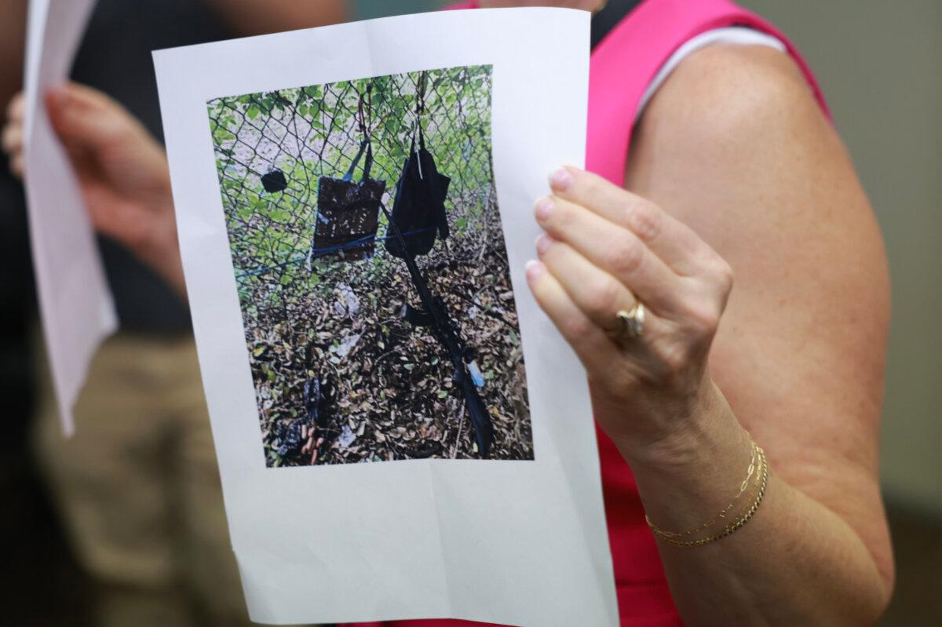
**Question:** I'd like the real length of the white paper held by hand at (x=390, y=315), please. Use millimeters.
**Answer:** ~285mm

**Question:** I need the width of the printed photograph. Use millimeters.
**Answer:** ~128mm

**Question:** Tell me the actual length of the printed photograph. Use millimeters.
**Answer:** ~182mm

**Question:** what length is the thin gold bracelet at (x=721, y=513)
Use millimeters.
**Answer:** ~57mm

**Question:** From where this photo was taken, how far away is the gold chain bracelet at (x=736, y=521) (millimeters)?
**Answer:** ~612mm

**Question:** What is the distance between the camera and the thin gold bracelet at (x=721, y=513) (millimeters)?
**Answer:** ~610mm

